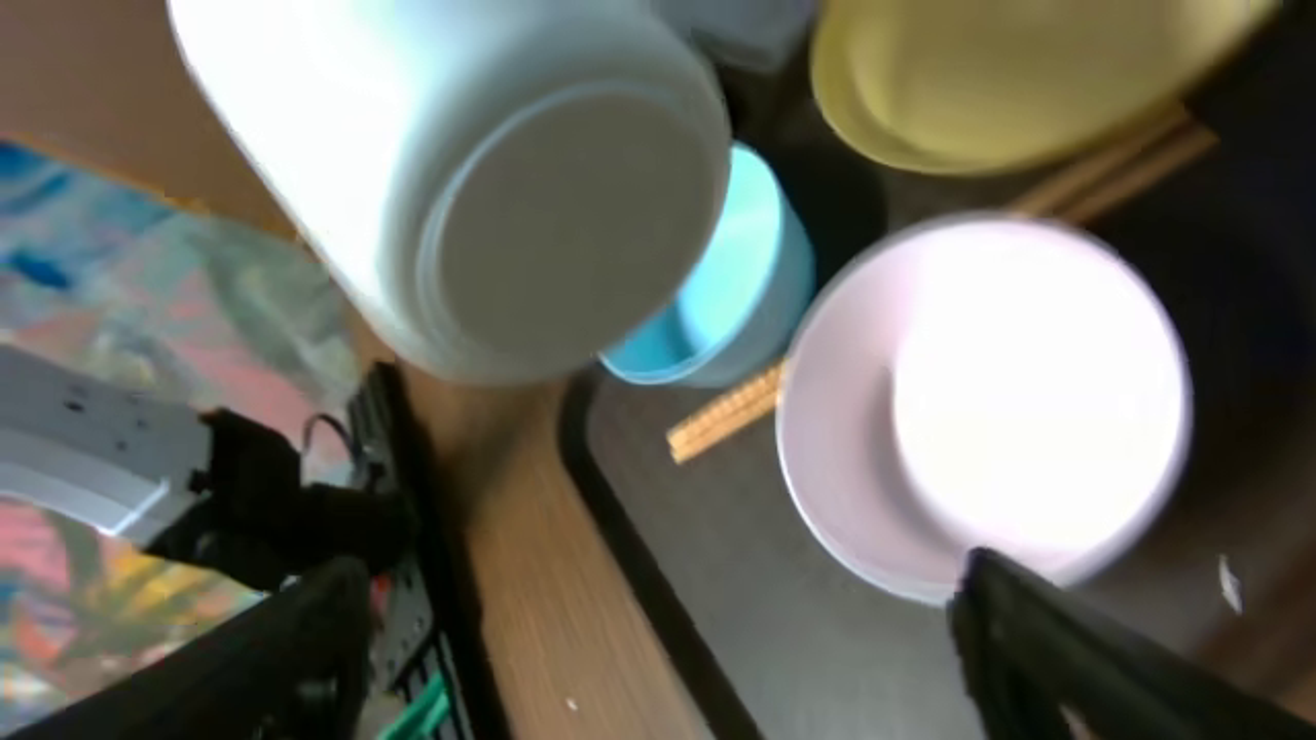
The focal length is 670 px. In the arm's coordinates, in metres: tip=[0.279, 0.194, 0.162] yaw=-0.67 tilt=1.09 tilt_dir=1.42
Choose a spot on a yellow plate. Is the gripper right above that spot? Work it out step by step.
Yellow plate: pixel (967, 85)
Where the gripper would land: (1029, 652)
Error right in the picture ~ 0.026 m (measured parallel to the ground, though from here the point appears left of the landing spot)
Error up in the picture ~ 0.223 m
Picture right, in the arm's axes = (cos(yaw), sin(yaw)) = (cos(-0.67), sin(-0.67)) = (0.784, -0.621)
Picture up, in the arm's axes = (-sin(yaw), cos(yaw)) = (0.621, 0.784)
Move = error right * picture right + error up * picture up = 0.026 * (0.784, -0.621) + 0.223 * (0.621, 0.784) = (0.159, 0.159) m
Goal = tip + move = (0.279, 0.194) + (0.159, 0.159) = (0.438, 0.353) m
Length of the move = sqrt(0.159**2 + 0.159**2) = 0.225 m
Lined up (within 0.02 m)? 0.225 >= 0.02, so no
